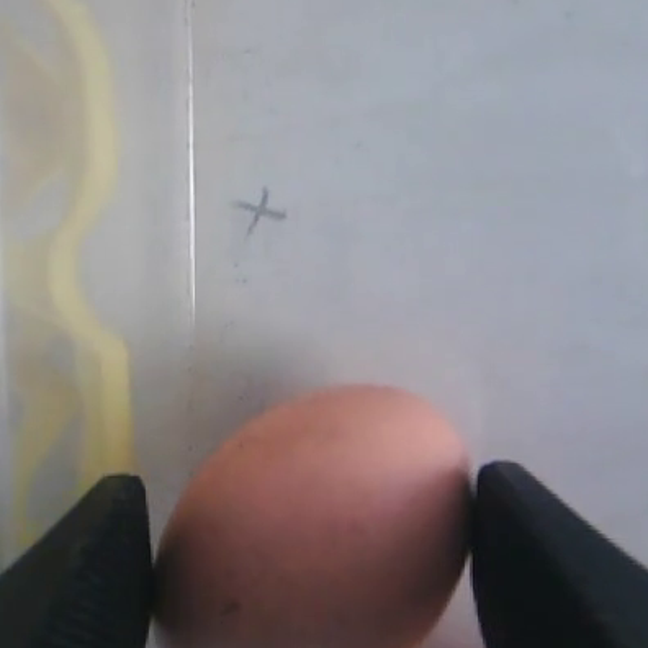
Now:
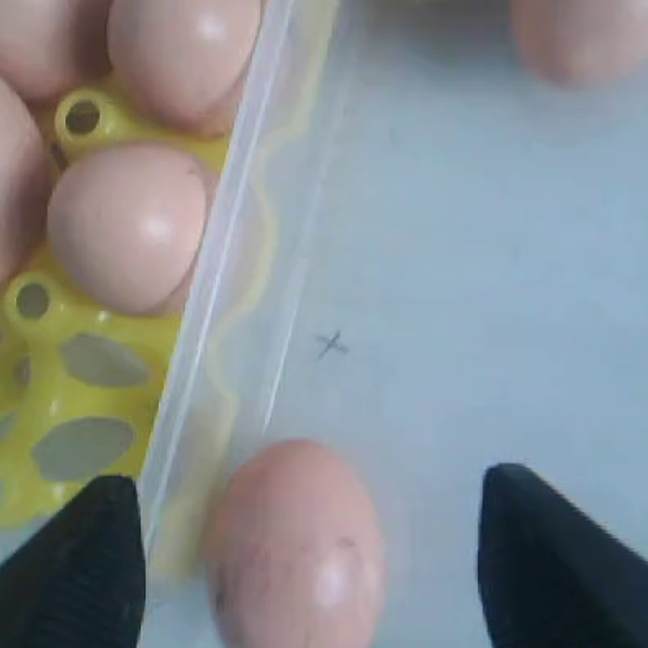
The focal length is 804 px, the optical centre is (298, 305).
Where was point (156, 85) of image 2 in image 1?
out of view
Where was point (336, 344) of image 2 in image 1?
[267, 209]
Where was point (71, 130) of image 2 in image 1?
out of view
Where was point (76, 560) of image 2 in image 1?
on the gripper
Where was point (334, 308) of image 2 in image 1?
[250, 155]
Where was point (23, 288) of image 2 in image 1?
out of view
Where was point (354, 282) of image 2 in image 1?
[269, 107]
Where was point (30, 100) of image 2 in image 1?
out of view
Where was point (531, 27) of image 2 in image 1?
out of view
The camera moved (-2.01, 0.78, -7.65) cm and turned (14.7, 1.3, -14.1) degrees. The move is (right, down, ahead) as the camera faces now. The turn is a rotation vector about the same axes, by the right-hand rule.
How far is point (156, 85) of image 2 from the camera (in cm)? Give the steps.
In image 1: out of view, so can't triangulate
Depth by eye ≈ 18.3 cm
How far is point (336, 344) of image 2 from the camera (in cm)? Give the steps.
In image 1: (267, 209)
Lens distortion: small
Without the rotation = (267, 209) rotated by (-14.7, -1.3, 14.1) degrees = (248, 407)
Disparity in x = 248 − 336 = -88 px
Pixels from centre = 248 − 298 = -50 px
Depth = (focal length × move right − pixels from centre × move ahead) / disparity = (804 × (-2.01) − (-50) × (-7.65)) / (-88) = (-1616.04 − 382.5) / (-88) = -1998.54 / (-88) = 22.7 cm
